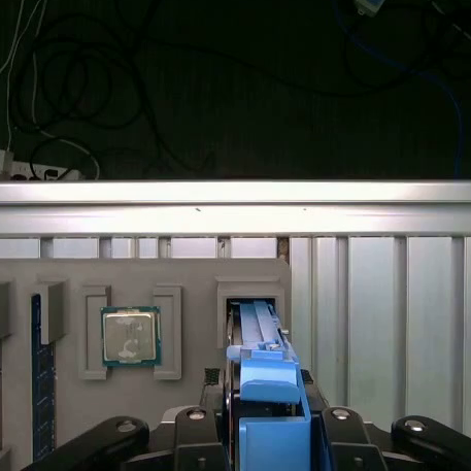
the processor chip at (x=130, y=329) physical width: 1.4 inches
